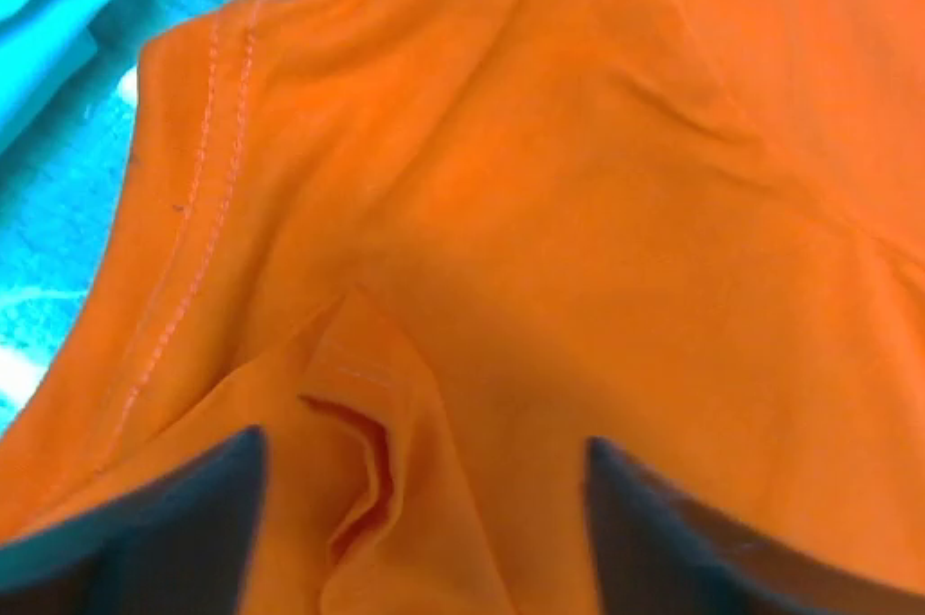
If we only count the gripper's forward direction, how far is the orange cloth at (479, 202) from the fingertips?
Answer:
Around 81 millimeters
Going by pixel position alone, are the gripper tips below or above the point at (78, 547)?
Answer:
Above
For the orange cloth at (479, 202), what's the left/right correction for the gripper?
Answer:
13 millimeters right
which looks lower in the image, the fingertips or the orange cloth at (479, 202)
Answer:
The fingertips
